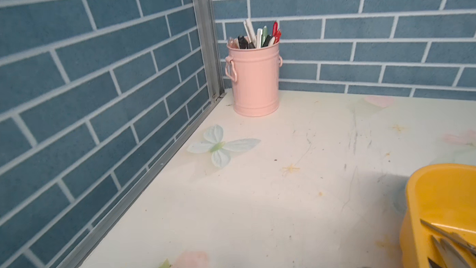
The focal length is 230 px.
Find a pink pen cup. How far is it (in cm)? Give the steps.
Location: (252, 65)
Edge pixels: (252, 49), (256, 116)
Apparent span = √((256 − 252)² + (116 − 49)²) = 67 px
Real span ≈ 11.5 cm
Distance from the camera = focal length × real span ÷ apparent span = 230 × 11.5 ÷ 67 = 39.5 cm
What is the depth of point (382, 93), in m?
0.487
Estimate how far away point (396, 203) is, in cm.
25.5
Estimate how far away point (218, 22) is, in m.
0.537
